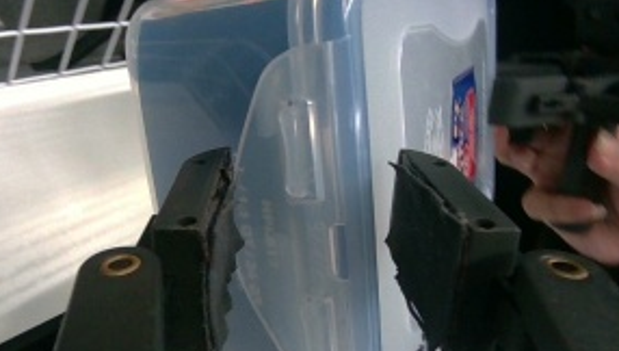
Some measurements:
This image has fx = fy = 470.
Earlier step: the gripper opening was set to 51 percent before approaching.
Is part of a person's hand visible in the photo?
Yes, part of a hand can be seen at the right side.

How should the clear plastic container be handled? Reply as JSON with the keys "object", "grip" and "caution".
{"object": "clear plastic container", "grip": "close the jaws gently on opposite sides and keep it steady", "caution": "avoid squeezing hard, as the thin plastic could flex or the lid could pop open"}

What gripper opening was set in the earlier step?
51 percent

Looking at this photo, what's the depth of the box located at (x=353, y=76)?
11.0 cm.

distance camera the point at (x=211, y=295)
8.2 cm.

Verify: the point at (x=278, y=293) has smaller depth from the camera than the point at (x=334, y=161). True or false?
False.

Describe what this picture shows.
A translucent plastic container with a clip-style flap sits between two dark gripper jaws, with a white surface and wire rack on the left and part of a hand on the right.

